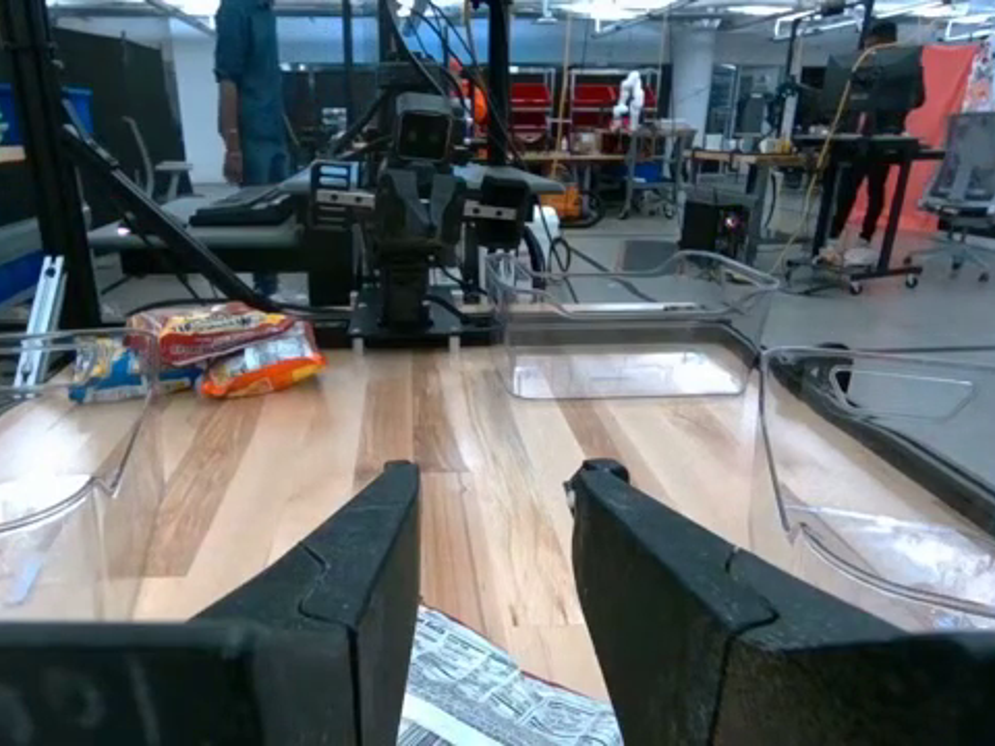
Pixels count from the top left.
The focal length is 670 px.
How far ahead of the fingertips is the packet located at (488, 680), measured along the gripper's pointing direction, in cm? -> ~13.9 centimetres.
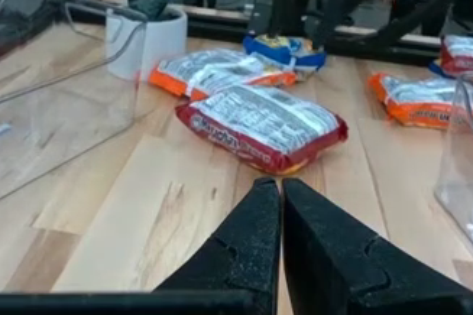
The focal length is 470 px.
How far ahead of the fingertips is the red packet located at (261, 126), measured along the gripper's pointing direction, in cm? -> ~31.2 centimetres.
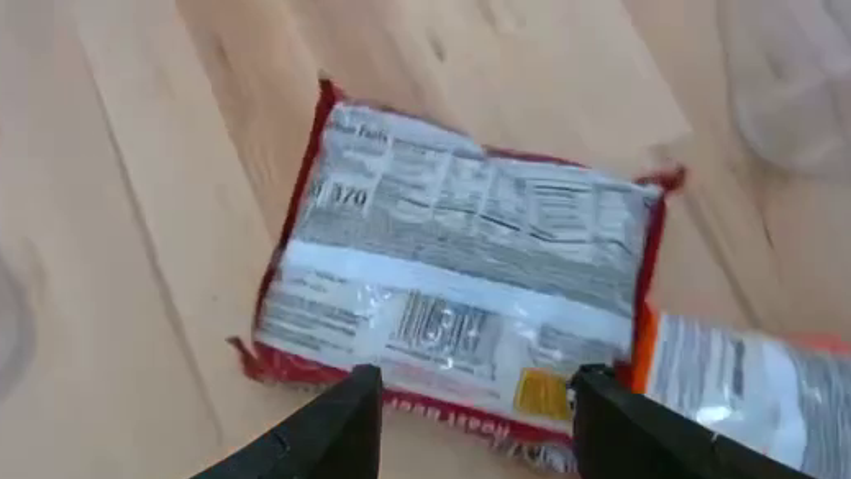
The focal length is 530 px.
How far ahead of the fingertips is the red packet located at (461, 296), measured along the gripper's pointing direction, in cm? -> ~3.9 centimetres.
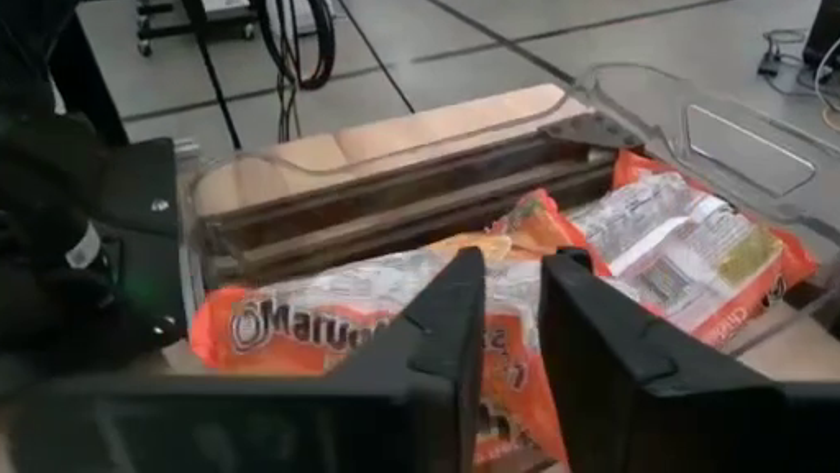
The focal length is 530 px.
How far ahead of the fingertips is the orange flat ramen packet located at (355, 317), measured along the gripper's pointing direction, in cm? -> ~1.3 centimetres.
